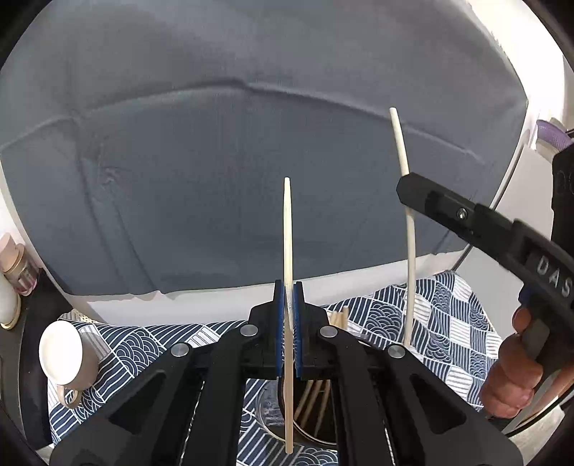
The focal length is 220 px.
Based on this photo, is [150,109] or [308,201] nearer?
[150,109]

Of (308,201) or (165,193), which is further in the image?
(308,201)

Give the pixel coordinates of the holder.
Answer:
(309, 436)

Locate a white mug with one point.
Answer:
(63, 353)

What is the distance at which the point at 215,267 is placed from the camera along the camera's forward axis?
0.325 m

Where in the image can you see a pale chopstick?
(287, 229)

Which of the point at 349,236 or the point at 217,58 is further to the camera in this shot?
the point at 349,236

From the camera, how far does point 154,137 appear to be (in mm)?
177

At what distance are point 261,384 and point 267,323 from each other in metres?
0.249

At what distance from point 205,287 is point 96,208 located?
21.8 cm

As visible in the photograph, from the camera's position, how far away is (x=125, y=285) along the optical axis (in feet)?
0.968

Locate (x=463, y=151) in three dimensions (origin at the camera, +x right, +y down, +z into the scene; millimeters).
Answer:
(348, -162, 306)

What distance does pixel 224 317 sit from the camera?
0.346 metres

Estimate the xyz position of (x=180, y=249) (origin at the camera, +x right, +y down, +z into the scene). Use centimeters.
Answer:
(-14.6, 2.2, 28.2)

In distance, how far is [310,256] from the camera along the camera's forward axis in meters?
0.372

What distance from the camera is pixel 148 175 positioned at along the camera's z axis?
0.659 feet

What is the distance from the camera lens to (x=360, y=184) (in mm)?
294

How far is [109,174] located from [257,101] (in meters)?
0.180

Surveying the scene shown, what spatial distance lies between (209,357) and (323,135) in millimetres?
236

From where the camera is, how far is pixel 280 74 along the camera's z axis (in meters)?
0.173
